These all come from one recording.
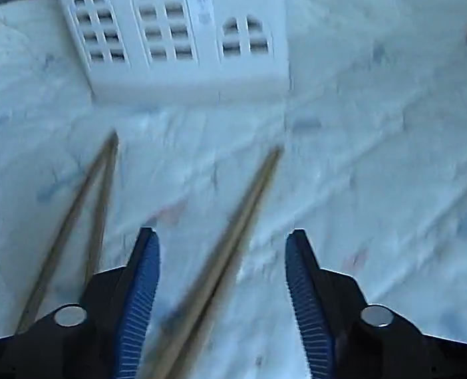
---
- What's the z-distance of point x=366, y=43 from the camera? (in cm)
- 39.4 centimeters
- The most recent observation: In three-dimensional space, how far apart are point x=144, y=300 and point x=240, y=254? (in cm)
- 14.4 centimeters
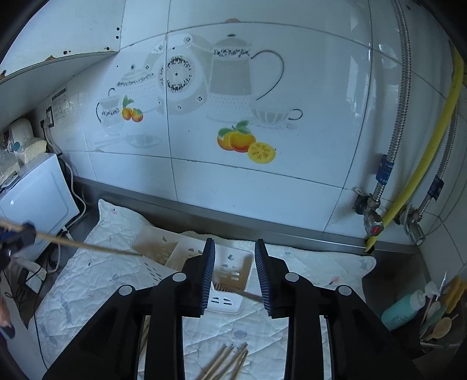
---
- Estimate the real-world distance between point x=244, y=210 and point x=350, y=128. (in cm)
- 25.3 centimeters
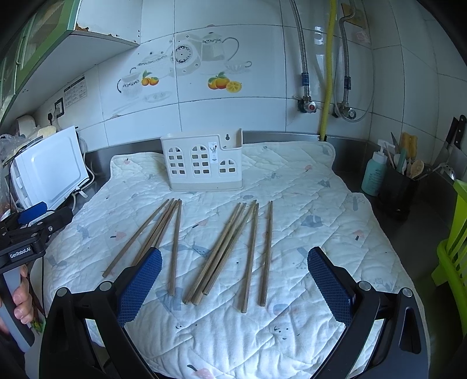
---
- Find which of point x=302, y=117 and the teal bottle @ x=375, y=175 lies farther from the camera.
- Point x=302, y=117
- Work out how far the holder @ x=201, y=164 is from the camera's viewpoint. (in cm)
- 41.0 centimeters
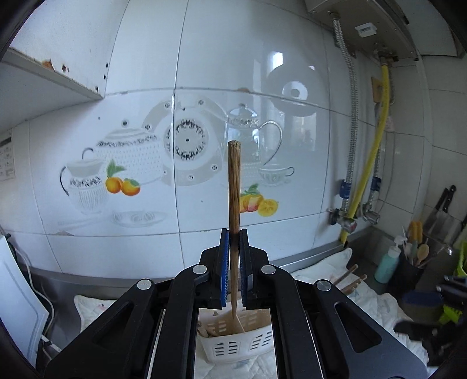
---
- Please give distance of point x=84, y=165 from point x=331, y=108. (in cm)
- 51.5 centimeters
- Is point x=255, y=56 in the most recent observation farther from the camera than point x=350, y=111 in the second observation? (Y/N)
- Y
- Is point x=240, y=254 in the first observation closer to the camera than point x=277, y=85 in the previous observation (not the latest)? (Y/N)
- Y
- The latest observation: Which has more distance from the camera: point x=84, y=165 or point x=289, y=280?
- Point x=84, y=165
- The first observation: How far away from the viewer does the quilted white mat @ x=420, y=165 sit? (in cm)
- 27.2 centimeters
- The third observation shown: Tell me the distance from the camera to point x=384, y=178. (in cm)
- 36.2 centimeters
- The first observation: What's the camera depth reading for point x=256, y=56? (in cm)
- 31.8 centimeters
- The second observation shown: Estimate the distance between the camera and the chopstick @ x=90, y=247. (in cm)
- 38.6 centimeters
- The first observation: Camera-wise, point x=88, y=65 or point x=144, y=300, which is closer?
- Point x=144, y=300
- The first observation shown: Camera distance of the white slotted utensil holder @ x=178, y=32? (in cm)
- 30.4 centimeters
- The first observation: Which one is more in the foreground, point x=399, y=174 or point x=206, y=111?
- Point x=399, y=174
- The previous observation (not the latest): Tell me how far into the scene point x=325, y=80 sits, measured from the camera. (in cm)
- 41.0 centimeters
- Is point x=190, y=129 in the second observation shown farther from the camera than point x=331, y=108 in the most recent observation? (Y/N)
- N
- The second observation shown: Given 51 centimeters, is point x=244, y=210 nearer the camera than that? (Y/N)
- Y
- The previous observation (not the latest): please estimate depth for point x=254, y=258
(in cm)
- 26.4 centimeters
